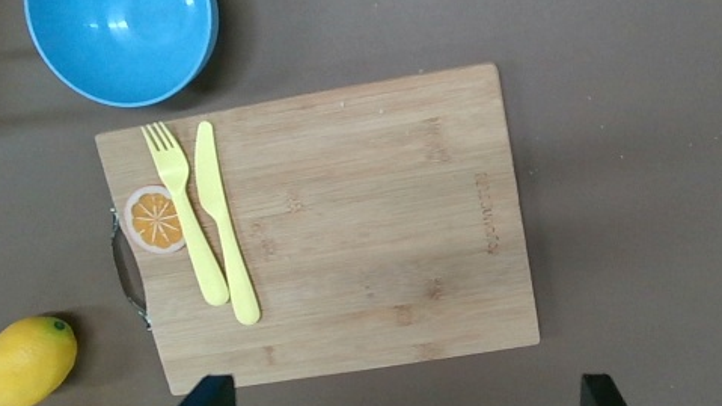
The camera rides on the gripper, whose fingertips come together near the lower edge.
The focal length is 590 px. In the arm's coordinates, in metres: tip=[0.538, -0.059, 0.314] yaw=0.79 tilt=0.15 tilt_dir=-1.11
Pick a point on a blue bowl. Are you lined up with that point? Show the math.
Blue bowl: at (118, 0)
Going straight down, the gripper lands at: (451, 158)
Gap right in the picture ≈ -0.253 m
Gap up in the picture ≈ 0.127 m
Picture right, in the arm's axes = (cos(yaw), sin(yaw)) = (cos(0.79), sin(0.79)) = (0.704, 0.710)
Picture up, in the arm's axes = (-sin(yaw), cos(yaw)) = (-0.710, 0.704)
Move = gap right * picture right + gap up * picture up = -0.253 * (0.704, 0.710) + 0.127 * (-0.710, 0.704) = (-0.268, -0.090) m
Goal = tip + move = (0.538, -0.059) + (-0.268, -0.090) = (0.270, -0.149) m
Distance to move = sqrt((-0.268)^2 + (-0.090)^2) = 0.283 m
Lined up (within 0.02 m)? 0.283 >= 0.02, so no
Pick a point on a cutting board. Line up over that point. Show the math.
Cutting board: at (373, 196)
Going straight down, the gripper lands at: (451, 158)
Gap right in the picture ≈ -0.063 m
Gap up in the picture ≈ -0.030 m
Picture right, in the arm's axes = (cos(yaw), sin(yaw)) = (cos(0.79), sin(0.79)) = (0.704, 0.710)
Picture up, in the arm's axes = (-sin(yaw), cos(yaw)) = (-0.710, 0.704)
Move = gap right * picture right + gap up * picture up = -0.063 * (0.704, 0.710) + (-0.030) * (-0.710, 0.704) = (-0.023, -0.066) m
Goal = tip + move = (0.538, -0.059) + (-0.023, -0.066) = (0.515, -0.125) m
Distance to move = sqrt((-0.023)^2 + (-0.066)^2) = 0.070 m
Lined up before the move (within 0.02 m)? 0.070 >= 0.02, so no
